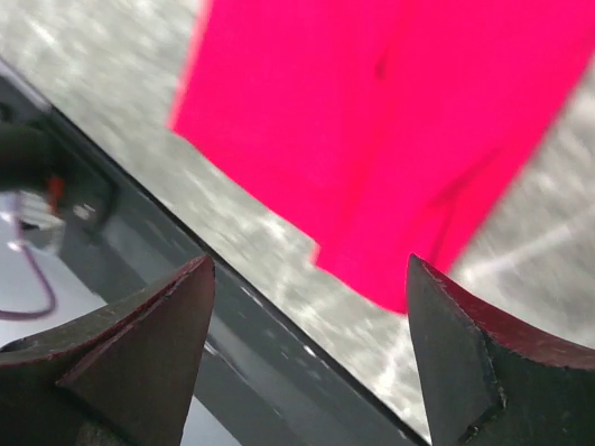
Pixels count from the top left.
1. How far away does the spot at (84,53) sit from the point where this was shot?
14.8 inches
2. please estimate depth for the spot at (101,442)
3.1 inches
3. Tell me by how much the spot at (576,5) is farther from the camera than the spot at (109,398).
4.1 inches
